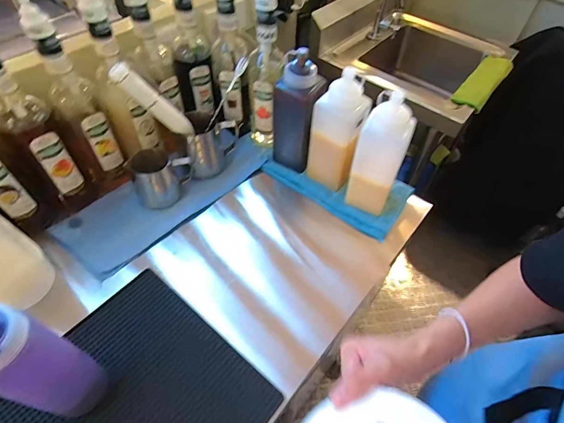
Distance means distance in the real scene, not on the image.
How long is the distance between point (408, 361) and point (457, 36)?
117.5 centimetres

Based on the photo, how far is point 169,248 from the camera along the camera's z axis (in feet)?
4.028

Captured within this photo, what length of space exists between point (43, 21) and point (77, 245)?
338 millimetres

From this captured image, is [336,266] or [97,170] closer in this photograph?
[97,170]

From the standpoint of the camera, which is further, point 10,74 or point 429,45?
point 429,45

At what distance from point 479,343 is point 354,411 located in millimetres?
203

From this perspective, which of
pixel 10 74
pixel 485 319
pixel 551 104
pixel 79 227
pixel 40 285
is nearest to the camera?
pixel 485 319

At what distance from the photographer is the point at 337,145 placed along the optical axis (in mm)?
610

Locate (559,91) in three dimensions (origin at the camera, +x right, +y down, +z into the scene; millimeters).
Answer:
(933, -402, 1083)

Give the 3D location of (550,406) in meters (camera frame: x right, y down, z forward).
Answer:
(0.296, 0.214, 0.369)

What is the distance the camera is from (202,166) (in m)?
0.697

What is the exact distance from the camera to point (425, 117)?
2.925 feet

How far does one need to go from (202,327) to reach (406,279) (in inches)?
44.42

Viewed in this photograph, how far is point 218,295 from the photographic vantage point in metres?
1.275

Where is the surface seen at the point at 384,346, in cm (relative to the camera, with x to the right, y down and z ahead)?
(10.7, 13.9, 35.8)

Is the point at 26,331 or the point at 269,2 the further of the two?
the point at 269,2

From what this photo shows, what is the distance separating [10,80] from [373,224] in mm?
607

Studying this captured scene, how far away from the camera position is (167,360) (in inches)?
20.88

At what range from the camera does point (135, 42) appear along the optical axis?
595mm

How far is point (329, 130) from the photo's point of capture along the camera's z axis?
0.597 m

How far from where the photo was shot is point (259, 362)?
1.235 metres

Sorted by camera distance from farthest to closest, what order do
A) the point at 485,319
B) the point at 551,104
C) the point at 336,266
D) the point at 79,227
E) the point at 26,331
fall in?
the point at 551,104, the point at 336,266, the point at 79,227, the point at 485,319, the point at 26,331

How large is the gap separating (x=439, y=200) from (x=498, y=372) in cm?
123.2
